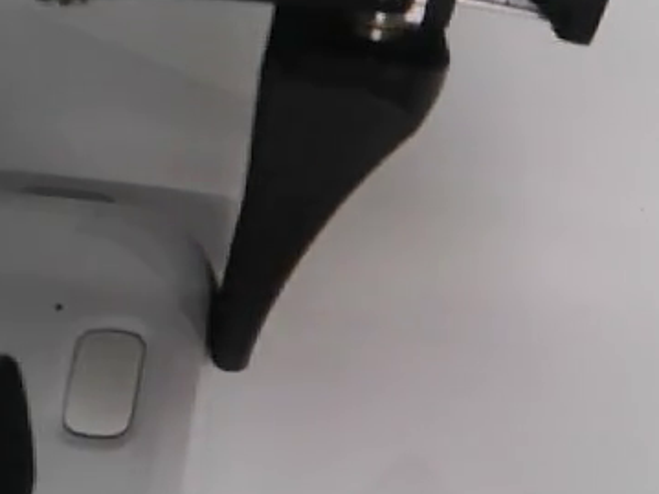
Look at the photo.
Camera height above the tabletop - 187 mm
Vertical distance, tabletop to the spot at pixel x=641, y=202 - 0 mm
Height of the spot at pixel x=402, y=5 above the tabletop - 80 mm
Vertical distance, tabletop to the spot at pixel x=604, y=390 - 0 mm
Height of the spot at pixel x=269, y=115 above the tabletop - 74 mm
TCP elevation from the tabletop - 63 mm
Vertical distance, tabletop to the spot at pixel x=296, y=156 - 68 mm
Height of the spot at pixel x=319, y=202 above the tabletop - 60 mm
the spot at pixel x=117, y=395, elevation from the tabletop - 28 mm
